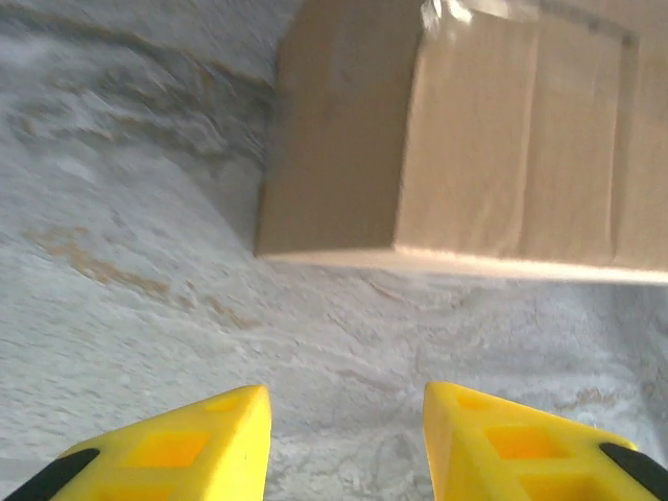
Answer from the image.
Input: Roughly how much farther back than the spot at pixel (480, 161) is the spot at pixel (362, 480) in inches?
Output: About 6.2 in.
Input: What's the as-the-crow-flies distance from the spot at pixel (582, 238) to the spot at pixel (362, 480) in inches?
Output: About 8.4 in.
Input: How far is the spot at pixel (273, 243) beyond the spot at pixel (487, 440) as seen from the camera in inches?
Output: About 5.6 in.
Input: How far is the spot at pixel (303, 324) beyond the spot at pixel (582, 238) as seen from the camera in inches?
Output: About 5.4 in.
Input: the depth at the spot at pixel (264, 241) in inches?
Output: About 8.9 in.
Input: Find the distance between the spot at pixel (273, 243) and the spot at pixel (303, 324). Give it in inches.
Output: About 2.5 in.
